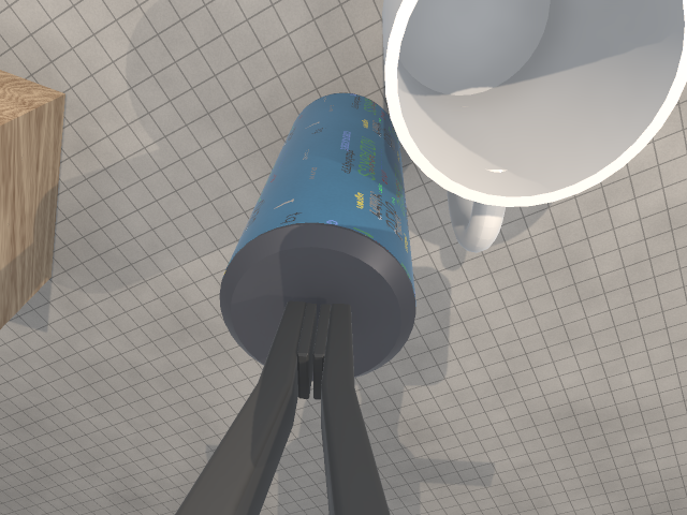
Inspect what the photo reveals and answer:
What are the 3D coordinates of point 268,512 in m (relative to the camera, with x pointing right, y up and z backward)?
(-0.061, -0.207, -0.415)

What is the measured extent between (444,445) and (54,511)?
0.34 metres

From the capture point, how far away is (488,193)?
0.455 ft

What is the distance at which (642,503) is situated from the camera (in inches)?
14.97

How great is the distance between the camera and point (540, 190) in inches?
5.47

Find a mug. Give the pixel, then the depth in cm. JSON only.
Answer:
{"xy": [528, 96], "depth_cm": 19.6}

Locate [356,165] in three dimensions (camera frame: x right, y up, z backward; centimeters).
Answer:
(0.4, 2.9, -16.0)

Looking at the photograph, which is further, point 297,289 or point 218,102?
point 218,102

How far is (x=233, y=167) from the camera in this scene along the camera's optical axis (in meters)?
0.26

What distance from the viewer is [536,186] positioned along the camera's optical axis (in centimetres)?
14.2

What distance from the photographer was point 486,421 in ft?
1.13

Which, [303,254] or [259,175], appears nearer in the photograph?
[303,254]

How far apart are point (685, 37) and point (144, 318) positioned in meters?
0.29

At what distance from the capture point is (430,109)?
0.19m

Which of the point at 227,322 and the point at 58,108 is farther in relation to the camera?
the point at 58,108

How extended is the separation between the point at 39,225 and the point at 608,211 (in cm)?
29.0

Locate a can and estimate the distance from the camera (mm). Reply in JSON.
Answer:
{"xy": [329, 234], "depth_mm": 123}

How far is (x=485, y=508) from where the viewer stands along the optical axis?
39.4 centimetres

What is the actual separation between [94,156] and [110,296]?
9.0cm
